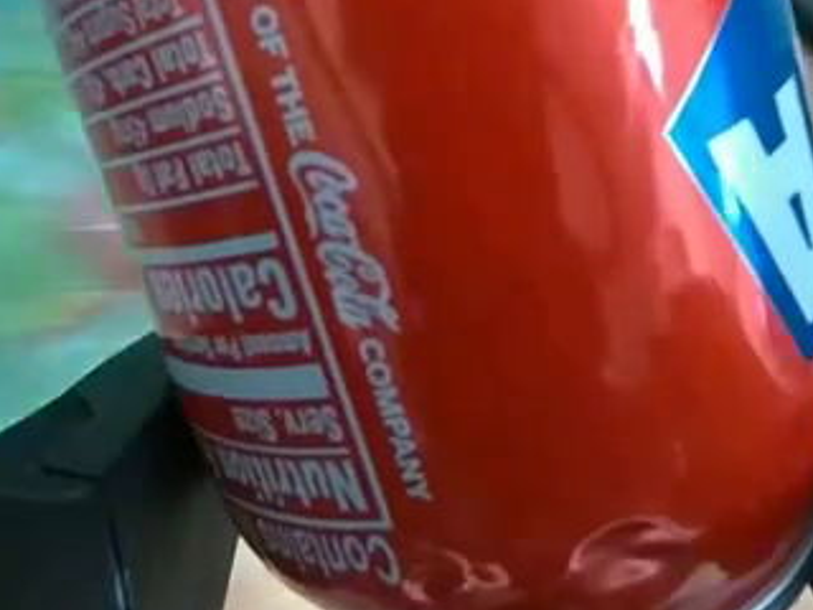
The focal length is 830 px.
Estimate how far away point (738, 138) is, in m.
0.061
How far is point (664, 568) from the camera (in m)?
0.062
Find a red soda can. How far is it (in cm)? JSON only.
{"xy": [428, 161], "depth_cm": 5.7}
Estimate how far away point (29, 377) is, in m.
0.253
